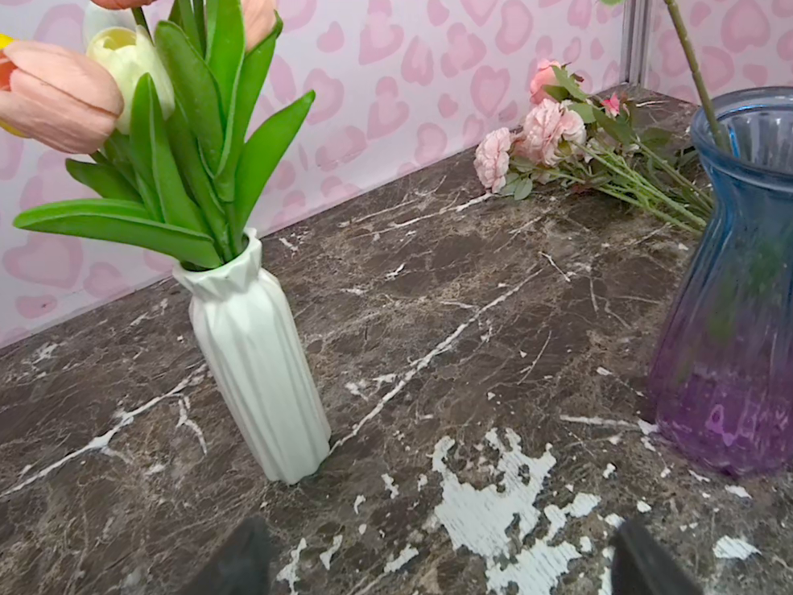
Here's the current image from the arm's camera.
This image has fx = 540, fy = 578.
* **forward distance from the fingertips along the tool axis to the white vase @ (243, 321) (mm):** 203
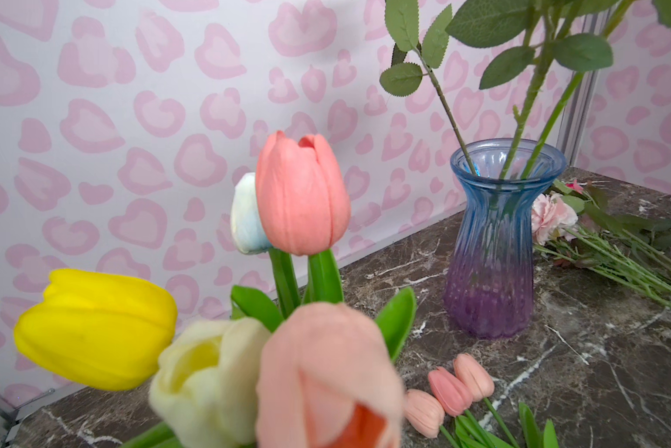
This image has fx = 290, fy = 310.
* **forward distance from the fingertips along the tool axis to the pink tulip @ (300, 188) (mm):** 27
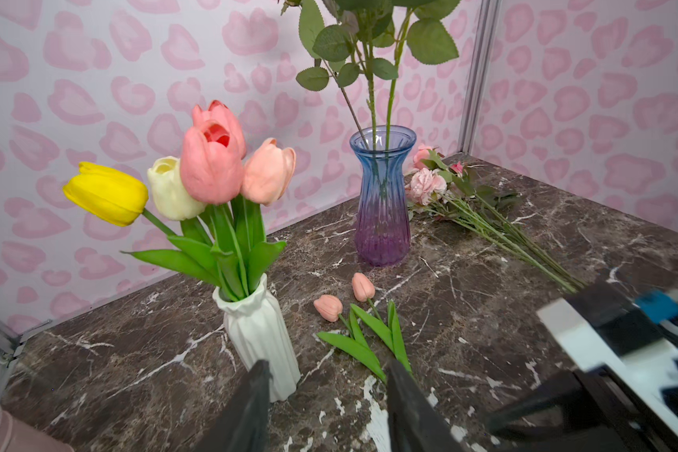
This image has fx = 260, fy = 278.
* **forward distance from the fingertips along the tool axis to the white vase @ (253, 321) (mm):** 127
